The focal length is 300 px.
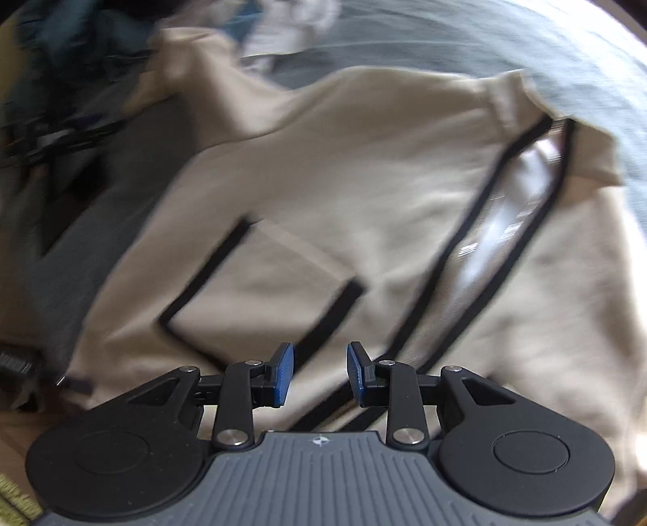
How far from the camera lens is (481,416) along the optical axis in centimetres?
6.2

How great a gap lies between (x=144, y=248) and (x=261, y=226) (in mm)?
135

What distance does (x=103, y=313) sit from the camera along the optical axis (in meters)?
0.269

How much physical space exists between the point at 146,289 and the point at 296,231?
6.50 inches

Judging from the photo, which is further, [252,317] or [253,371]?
[252,317]

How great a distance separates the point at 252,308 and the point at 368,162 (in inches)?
6.78

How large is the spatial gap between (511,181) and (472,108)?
0.098m

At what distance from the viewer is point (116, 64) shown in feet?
1.267

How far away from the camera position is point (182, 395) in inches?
2.90

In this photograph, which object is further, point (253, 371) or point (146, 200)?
point (146, 200)

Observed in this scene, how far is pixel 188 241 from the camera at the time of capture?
0.275 m

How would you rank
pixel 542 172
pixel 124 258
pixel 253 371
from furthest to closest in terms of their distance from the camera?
pixel 124 258
pixel 542 172
pixel 253 371

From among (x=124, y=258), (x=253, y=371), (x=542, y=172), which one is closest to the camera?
(x=253, y=371)

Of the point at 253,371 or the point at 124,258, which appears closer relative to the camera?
the point at 253,371

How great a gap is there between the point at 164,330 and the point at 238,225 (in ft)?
0.401

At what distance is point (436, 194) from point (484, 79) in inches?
7.00

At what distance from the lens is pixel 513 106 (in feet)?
0.803

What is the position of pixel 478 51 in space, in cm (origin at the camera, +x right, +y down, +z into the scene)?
(22.2, -32.1, 29.1)

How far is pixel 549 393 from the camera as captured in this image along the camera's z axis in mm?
181

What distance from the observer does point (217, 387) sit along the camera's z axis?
0.087 m

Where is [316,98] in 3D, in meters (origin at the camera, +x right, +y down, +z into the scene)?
(-0.005, -0.196, 0.286)

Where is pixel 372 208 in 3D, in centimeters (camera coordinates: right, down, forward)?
(4.5, -6.2, 25.8)

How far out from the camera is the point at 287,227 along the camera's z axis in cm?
26.3
